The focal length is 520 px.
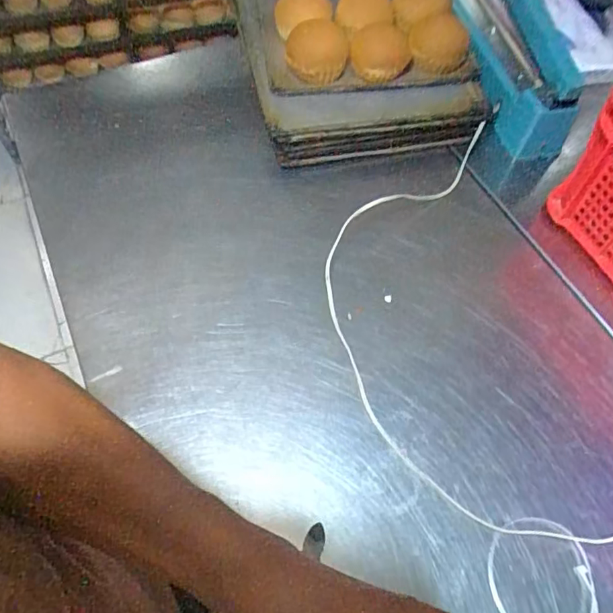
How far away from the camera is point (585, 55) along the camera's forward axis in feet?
2.77

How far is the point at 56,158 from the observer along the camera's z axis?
828 millimetres

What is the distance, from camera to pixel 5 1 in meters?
1.22

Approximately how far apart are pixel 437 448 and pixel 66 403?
404 millimetres

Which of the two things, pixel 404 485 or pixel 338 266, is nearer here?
pixel 404 485

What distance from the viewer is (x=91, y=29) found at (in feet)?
4.23

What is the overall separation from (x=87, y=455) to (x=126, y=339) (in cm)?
36.0

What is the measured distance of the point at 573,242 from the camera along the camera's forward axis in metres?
0.72

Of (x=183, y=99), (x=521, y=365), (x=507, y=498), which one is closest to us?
(x=507, y=498)

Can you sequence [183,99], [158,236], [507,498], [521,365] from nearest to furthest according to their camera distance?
1. [507,498]
2. [521,365]
3. [158,236]
4. [183,99]

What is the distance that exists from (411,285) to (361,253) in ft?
0.26

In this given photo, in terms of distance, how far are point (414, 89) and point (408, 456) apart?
1.727 ft

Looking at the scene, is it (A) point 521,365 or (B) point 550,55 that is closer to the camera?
(A) point 521,365

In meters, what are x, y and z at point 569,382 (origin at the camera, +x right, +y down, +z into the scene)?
(0.306, 0.088, 0.604)

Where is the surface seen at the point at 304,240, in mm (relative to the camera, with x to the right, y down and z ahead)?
(-3, -87, 687)

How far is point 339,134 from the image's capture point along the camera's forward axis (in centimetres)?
73.6

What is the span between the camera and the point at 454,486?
1.784 ft

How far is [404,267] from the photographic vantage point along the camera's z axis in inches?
26.61

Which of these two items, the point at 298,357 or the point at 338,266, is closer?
the point at 298,357

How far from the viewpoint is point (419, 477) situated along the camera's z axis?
1.791ft

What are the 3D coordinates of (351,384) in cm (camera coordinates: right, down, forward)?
(5.1, 9.0, 59.8)

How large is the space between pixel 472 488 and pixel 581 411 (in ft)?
0.53

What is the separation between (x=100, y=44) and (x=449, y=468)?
135.0cm
